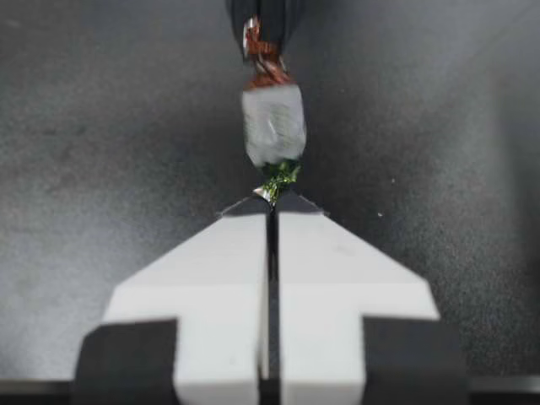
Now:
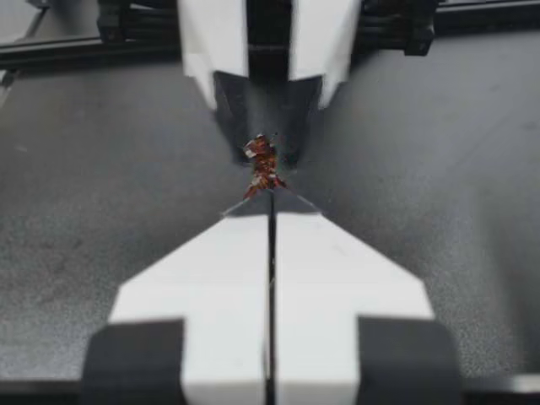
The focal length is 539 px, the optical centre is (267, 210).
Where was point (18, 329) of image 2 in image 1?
[28, 217]
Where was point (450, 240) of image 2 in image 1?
[464, 135]
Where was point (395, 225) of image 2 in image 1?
[408, 118]
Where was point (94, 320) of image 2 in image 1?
[105, 209]
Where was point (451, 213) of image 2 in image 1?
[467, 106]
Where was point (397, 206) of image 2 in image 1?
[412, 98]
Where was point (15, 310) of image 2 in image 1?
[24, 198]
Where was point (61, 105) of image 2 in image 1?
out of view
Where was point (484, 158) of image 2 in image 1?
[507, 47]
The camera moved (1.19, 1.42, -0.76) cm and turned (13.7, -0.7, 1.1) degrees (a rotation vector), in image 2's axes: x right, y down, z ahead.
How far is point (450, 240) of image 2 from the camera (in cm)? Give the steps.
Match in image 1: (464, 135)
Lens distortion: small
With the camera's turn undone = (464, 135) rotated by (-13.7, 0.7, -1.1) degrees = (470, 261)
Parallax in y = 261 − 240 = 21 px
Pixels from centre = 261 − 210 = 51 px
Depth = (focal length × move down − pixels from centre × move ahead) ÷ parallax = (539 × 1.42 − 51 × (-0.76)) ÷ 21 = (765.38 − (-38.76)) ÷ 21 = 804.14 ÷ 21 = 38.3 cm
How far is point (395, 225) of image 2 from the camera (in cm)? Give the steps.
Match in image 1: (408, 118)
Lens distortion: small
With the camera's turn undone = (408, 118) rotated by (-13.7, 0.7, -1.1) degrees = (413, 245)
Parallax in y = 245 − 225 = 20 px
Pixels from centre = 245 − 210 = 35 px
Depth = (focal length × move down − pixels from centre × move ahead) ÷ parallax = (539 × 1.42 − 35 × (-0.76)) ÷ 20 = (765.38 − (-26.6)) ÷ 20 = 791.98 ÷ 20 = 39.6 cm
